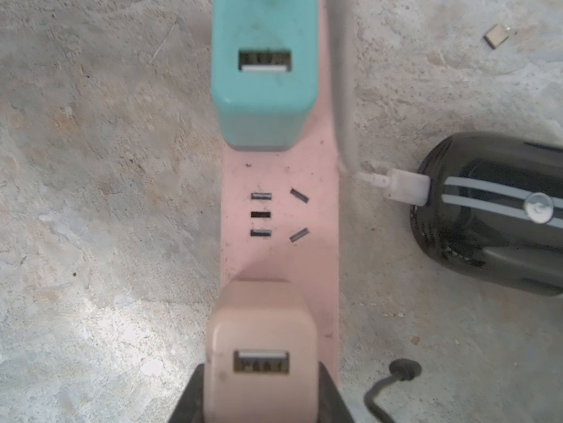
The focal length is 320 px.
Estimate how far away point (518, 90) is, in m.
0.155
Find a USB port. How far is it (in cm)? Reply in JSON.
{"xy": [257, 61], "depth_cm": 7.8}
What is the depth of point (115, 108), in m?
0.150
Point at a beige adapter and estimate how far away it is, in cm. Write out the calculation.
Position in the image: (282, 408)
Edges: (205, 371), (318, 373)
Size in pixels = √((318 - 205)² + (373 - 371)²) = 113 px
Physical size ≈ 2.5 cm
Depth = focal length · physical size / size in pixels = 320 · 2.5 / 113 = 7.1 cm
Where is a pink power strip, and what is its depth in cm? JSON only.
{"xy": [295, 176], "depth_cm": 10.8}
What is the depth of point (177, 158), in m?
0.149
